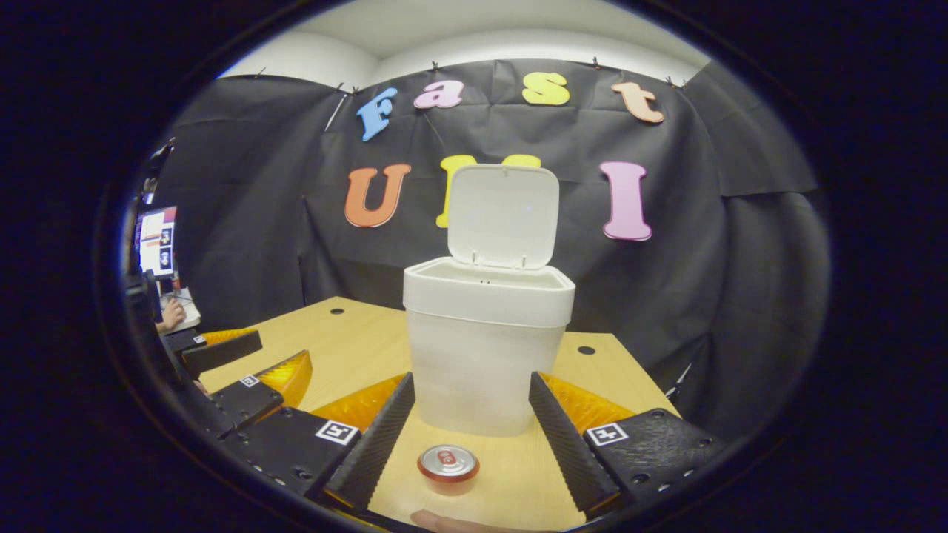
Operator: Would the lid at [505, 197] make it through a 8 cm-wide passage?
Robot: No
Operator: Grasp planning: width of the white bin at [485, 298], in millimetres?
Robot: About 184 mm, judging by the image.
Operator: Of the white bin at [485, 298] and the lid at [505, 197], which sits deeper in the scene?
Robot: Probably the lid.
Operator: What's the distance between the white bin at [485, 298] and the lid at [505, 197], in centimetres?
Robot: Somewhere around 23.8 cm.
